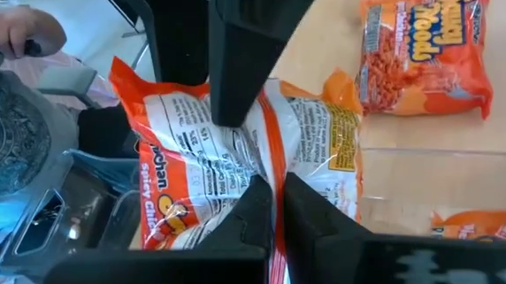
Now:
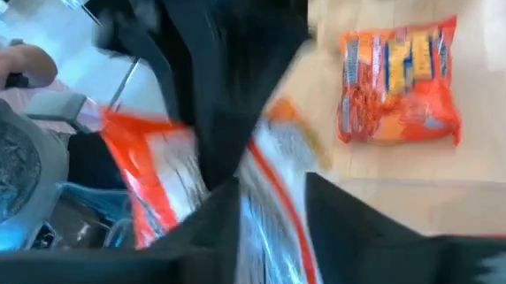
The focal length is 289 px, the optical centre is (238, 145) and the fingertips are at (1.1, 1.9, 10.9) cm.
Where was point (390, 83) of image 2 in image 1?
[415, 50]
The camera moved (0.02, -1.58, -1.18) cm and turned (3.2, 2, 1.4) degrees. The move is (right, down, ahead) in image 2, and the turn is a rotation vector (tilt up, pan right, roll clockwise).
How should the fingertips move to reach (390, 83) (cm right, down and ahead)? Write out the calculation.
Same point in image 1: (415, 50)
Lens distortion: small
Corrected for the turn = (415, 50) rotated by (-3.2, -2, -1.4) degrees = (397, 65)
Disparity in y = 65 - 83 = -18 px
Pixels from centre = 65 - 145 = -80 px
Depth = (focal length * move down - pixels from centre * move ahead) / disparity = (289 * (-1.58) - (-80) * (-1.18)) / (-18) = (-456.62 - 94.4) / (-18) = -551.02 / (-18) = 30.6 cm
Right of the camera: about 16.3 cm
Down from the camera: about -6.7 cm
Offset = (right, down, depth) - fingertips = (16.3, -6.7, 30.6) - (1.1, 1.9, 10.9) = (15.2, -8.6, 19.7) cm
Would closing now pinch that exact spot? no
